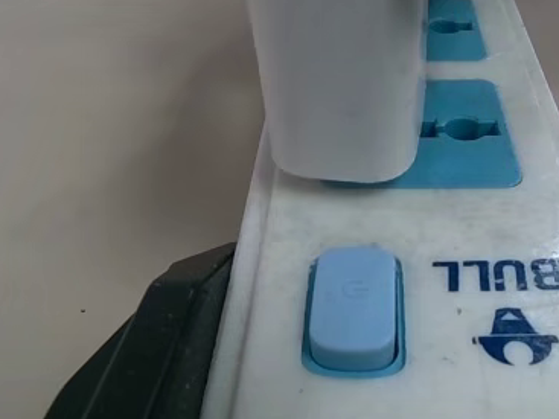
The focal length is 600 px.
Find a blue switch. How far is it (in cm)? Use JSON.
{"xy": [354, 308], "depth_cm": 7.8}
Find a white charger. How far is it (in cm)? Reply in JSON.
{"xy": [332, 19], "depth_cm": 7.6}
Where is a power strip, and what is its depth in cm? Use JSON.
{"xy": [479, 355], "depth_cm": 7.7}
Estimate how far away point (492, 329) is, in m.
0.080
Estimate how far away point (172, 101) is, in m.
0.178
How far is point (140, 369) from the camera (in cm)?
6.7
